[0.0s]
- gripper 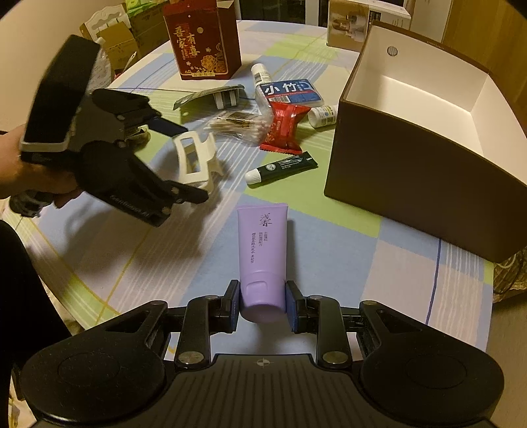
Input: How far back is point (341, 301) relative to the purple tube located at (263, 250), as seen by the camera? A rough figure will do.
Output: Point (341, 301) is more remote from the camera than the purple tube located at (263, 250) by 5 centimeters.
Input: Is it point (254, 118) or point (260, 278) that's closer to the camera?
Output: When point (254, 118) and point (260, 278) are compared by distance to the camera, the closer is point (260, 278).
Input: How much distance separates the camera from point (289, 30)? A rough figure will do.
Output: Point (289, 30) sits 52 centimeters from the camera.
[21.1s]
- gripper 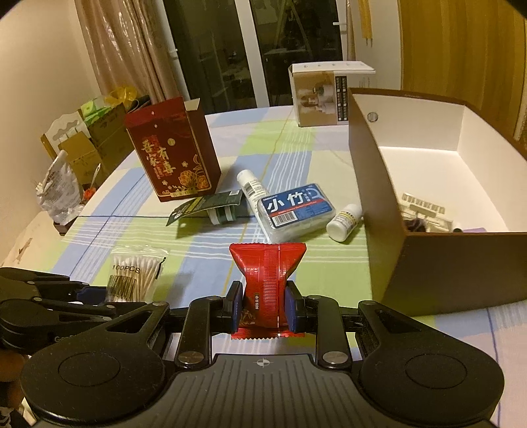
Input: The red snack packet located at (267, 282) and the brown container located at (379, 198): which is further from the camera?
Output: Between the red snack packet located at (267, 282) and the brown container located at (379, 198), the object deeper in the scene is the brown container.
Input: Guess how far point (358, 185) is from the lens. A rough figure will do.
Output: Measured from the camera, point (358, 185) is 34 centimeters away.
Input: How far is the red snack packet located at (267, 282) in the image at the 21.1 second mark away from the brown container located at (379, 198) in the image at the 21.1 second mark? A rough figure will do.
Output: A string stretched from the red snack packet located at (267, 282) in the image at the 21.1 second mark to the brown container located at (379, 198) in the image at the 21.1 second mark would measure 14 centimeters.
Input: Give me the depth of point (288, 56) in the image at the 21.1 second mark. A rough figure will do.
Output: From the lens, point (288, 56) in the image at the 21.1 second mark is about 148 centimeters away.
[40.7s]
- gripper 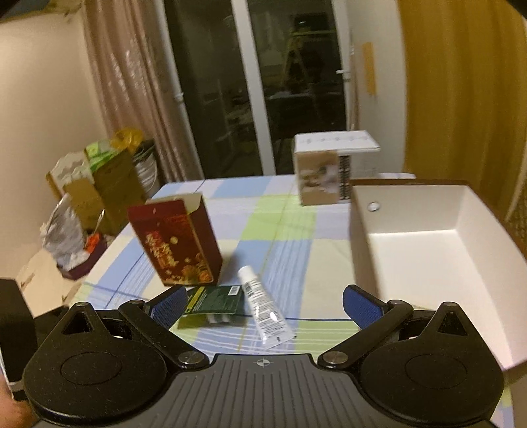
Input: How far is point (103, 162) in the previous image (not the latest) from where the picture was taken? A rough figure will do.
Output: The estimated depth of point (103, 162) in the previous image (not the latest) from the camera is 104 centimeters.
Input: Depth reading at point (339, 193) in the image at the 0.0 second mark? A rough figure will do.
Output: From the lens, point (339, 193) in the image at the 0.0 second mark is about 24 centimeters away.
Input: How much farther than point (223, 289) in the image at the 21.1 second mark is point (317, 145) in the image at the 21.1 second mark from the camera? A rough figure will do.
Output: Point (317, 145) in the image at the 21.1 second mark is farther from the camera than point (223, 289) in the image at the 21.1 second mark by 19 centimeters.
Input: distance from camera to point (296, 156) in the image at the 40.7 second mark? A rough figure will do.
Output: The z-distance from the camera to point (296, 156) in the image at the 40.7 second mark is 50 centimeters.
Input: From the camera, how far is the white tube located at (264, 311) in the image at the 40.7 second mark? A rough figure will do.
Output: The range from the camera to the white tube located at (264, 311) in the image at the 40.7 second mark is 34 centimeters.
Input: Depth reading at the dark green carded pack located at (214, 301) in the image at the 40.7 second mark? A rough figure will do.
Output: The dark green carded pack located at (214, 301) in the image at the 40.7 second mark is at a depth of 36 centimeters.
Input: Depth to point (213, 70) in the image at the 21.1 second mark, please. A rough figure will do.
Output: The camera sees point (213, 70) in the image at the 21.1 second mark at a depth of 161 centimeters.
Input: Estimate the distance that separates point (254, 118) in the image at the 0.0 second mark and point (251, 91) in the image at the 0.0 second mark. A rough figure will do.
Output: As the crow flies, point (254, 118) in the image at the 0.0 second mark to point (251, 91) in the image at the 0.0 second mark is 12 centimeters.
